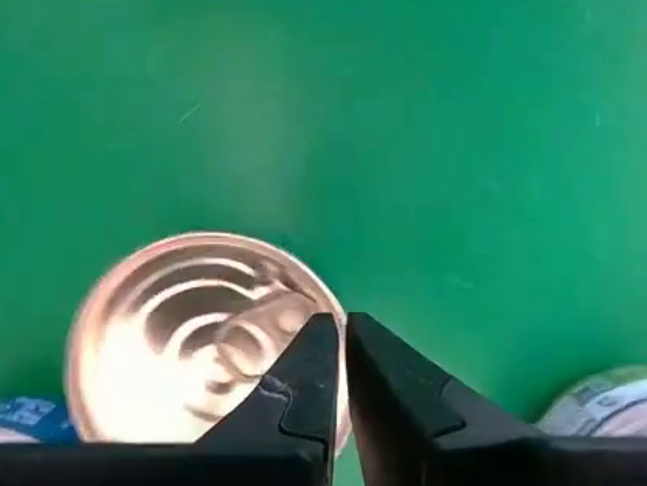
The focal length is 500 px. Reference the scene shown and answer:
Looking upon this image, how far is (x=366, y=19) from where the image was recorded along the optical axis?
18.0 centimetres

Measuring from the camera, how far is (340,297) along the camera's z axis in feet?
0.614

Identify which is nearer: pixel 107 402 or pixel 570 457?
pixel 570 457

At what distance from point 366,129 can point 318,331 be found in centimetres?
10.7

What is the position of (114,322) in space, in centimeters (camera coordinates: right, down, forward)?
(-7.6, 2.9, 17.8)

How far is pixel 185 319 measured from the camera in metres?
0.181

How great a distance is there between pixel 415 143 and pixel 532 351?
0.291ft

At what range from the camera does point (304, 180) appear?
18.4cm

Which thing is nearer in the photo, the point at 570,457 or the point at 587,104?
the point at 570,457

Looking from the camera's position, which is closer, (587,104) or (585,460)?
(585,460)

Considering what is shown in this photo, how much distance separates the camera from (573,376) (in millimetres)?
189

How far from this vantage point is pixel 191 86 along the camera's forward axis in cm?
18.2

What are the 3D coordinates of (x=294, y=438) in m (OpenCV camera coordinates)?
(-0.003, 0.023, 0.057)

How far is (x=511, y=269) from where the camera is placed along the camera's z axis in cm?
18.6

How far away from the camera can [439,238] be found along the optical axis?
0.186m

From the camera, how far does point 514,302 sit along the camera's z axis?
187 mm

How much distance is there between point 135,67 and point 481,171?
0.131 metres

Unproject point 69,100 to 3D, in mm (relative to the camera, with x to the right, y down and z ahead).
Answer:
(-94, -53, 182)

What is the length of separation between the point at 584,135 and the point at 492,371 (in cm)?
9.1

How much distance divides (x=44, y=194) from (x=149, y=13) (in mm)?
77

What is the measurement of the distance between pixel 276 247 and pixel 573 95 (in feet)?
0.387
